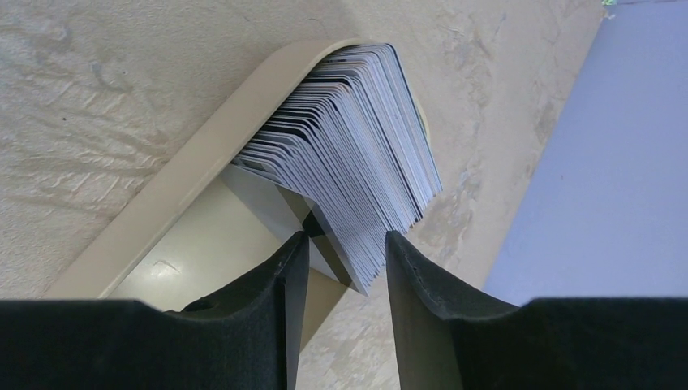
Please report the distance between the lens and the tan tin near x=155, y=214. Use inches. Close to 4.7 inches.
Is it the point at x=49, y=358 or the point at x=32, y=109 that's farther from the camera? Looks like the point at x=32, y=109.
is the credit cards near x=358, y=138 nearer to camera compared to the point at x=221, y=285 Yes.
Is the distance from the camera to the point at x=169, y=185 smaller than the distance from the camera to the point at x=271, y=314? No.
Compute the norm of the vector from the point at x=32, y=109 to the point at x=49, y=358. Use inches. Looks like 4.8 inches.
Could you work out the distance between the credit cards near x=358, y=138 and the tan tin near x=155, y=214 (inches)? The distance is about 3.0 inches.
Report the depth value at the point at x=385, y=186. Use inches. Roughly 6.1 inches.
